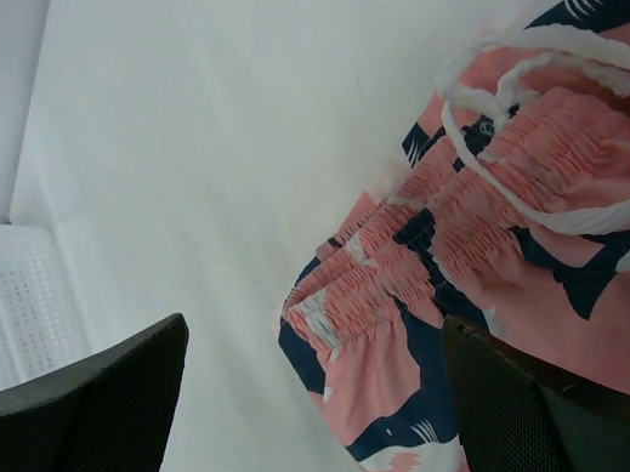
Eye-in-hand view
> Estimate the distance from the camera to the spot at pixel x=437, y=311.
approximately 20.6 centimetres
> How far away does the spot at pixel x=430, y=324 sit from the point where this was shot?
approximately 20.9 centimetres
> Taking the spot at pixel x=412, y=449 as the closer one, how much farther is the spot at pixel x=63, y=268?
approximately 51.3 centimetres
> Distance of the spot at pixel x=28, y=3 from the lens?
approximately 60.9 centimetres
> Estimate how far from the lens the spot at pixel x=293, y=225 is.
approximately 34.6 centimetres
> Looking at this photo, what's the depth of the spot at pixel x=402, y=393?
approximately 22.6 centimetres
